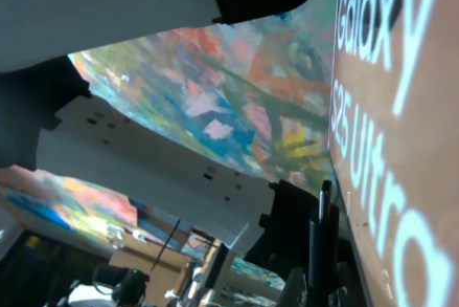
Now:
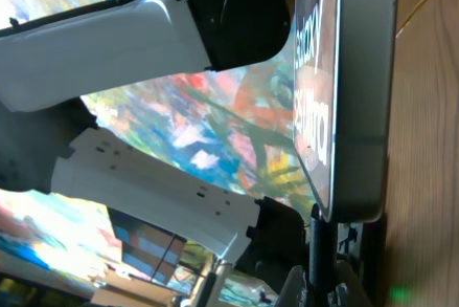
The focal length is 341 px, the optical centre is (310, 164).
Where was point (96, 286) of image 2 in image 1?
[114, 247]
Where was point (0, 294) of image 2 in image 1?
[27, 250]
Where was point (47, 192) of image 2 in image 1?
[32, 168]
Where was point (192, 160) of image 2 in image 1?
[206, 130]
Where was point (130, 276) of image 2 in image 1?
[146, 239]
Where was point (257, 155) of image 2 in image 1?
[273, 127]
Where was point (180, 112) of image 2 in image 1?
[193, 80]
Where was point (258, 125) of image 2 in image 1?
[274, 95]
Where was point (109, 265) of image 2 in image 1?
[126, 229]
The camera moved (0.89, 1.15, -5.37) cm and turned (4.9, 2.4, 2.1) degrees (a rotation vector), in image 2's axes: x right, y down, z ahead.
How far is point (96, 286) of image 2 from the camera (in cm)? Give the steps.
In image 1: (114, 247)
Lens distortion: small
With the camera's turn undone = (114, 247) rotated by (-4.9, -2.4, -2.1) degrees = (93, 289)
Disparity in x = 93 - 96 = -3 px, too small to triangulate
Depth ≈ 337.4 cm
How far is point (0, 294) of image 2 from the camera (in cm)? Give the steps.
In image 1: (27, 250)
Lens distortion: small
With the camera's turn undone = (27, 250) rotated by (-4.9, -2.4, -2.1) degrees = (-2, 297)
Disparity in y = 297 - 294 = 3 px, too small to triangulate
Depth ≈ 362.6 cm
